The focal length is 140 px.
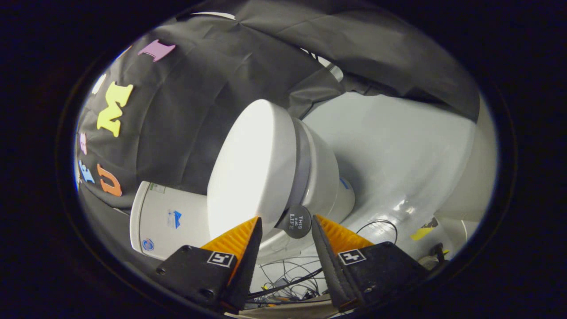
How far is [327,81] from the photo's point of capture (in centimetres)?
77.2

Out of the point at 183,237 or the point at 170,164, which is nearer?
the point at 183,237

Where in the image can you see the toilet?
[319, 177]

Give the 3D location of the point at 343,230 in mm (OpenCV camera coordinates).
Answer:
(49, 70, 105)

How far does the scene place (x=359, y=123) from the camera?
613mm

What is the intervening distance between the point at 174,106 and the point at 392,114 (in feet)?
3.810

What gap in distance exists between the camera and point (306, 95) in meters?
0.859

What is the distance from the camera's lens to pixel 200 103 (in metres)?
0.672

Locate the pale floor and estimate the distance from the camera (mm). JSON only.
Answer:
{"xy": [398, 146], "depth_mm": 428}

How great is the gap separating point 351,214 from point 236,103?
0.918m

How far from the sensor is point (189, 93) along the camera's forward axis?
589 millimetres

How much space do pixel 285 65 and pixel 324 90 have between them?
31.2 cm

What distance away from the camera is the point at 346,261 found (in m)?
0.057

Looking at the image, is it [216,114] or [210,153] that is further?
[210,153]

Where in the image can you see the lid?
(252,168)

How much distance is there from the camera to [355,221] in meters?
0.455

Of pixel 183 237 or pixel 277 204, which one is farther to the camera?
pixel 183 237

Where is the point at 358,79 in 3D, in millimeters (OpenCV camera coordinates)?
(394, -529, 591)

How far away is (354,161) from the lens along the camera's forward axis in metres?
0.574

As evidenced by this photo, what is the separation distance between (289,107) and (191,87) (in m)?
0.683
